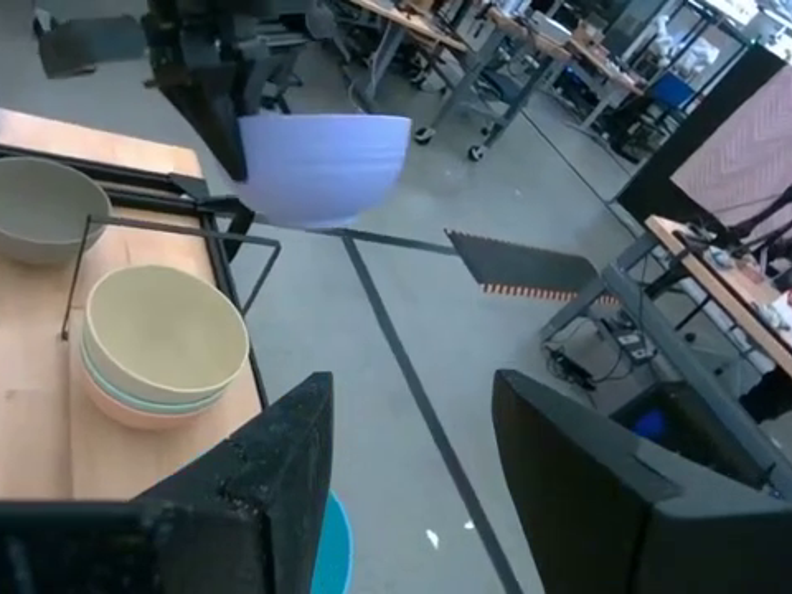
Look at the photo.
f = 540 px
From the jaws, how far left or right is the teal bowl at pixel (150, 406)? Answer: left: 19.3 cm
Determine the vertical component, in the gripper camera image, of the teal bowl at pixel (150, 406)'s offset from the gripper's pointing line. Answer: down: 19.3 cm
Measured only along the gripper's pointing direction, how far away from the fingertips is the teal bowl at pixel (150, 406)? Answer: 30.3 cm
